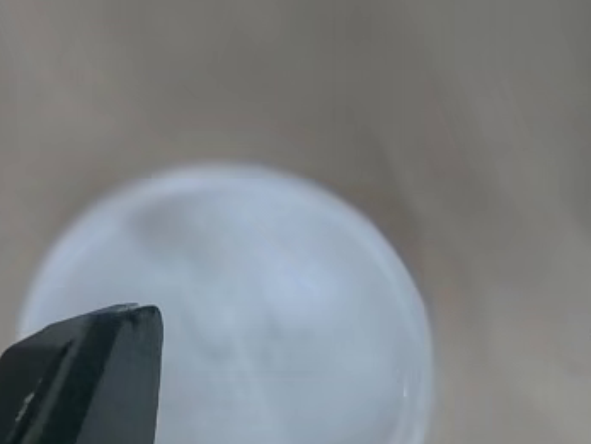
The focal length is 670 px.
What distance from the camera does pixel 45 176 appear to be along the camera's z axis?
0.117 m

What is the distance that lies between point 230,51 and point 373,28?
0.080ft

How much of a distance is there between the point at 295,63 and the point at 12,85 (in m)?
0.049

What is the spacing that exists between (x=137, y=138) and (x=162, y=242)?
0.060 ft

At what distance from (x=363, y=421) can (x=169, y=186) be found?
0.051m

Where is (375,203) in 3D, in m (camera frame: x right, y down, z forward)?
(0.013, -0.003, 0.112)

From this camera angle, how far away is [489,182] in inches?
4.37

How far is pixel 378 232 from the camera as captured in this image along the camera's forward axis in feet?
0.365

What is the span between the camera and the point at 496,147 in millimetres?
111

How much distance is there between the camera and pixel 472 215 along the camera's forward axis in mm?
111

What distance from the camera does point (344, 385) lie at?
0.110 meters

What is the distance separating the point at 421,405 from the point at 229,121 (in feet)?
0.186

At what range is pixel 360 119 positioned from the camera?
11.3 centimetres

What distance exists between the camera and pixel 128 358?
0.272ft

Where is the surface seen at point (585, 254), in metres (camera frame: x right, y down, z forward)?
(0.047, 0.005, 0.108)

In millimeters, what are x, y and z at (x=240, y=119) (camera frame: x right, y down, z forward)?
(-9, -17, 114)

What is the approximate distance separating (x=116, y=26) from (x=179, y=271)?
4.3 centimetres

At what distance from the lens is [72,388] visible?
0.069 metres
